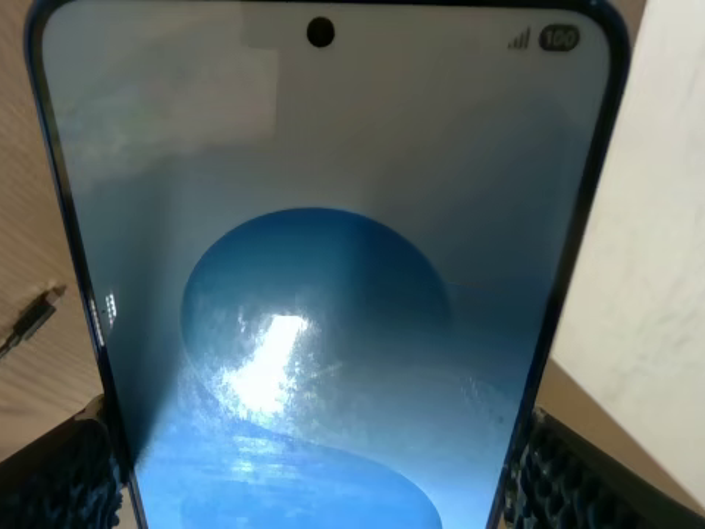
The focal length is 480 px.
- pixel (153, 153) depth estimate: 7 cm
- distance pixel (501, 49) to pixel (228, 348): 6 cm
- pixel (500, 285) depth (from camera): 8 cm
- Euclidean pixel (500, 285)–pixel (310, 174): 3 cm
- measured depth of pixel (107, 37): 6 cm
